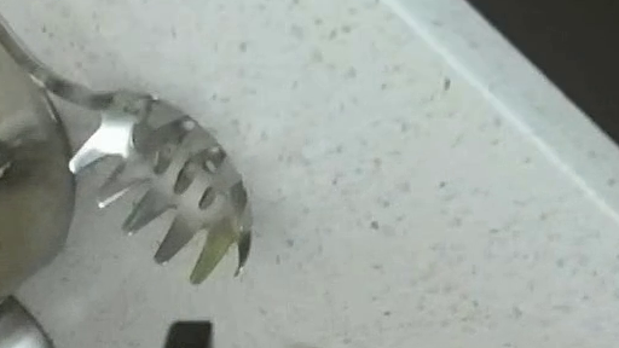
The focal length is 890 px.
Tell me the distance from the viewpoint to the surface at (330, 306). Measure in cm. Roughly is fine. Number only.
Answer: 39
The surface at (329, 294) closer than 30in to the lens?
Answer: yes
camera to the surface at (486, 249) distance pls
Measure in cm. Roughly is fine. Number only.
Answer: 33
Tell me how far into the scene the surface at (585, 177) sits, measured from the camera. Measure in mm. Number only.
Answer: 308
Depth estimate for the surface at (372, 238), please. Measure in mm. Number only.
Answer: 358
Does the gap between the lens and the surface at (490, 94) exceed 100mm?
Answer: yes
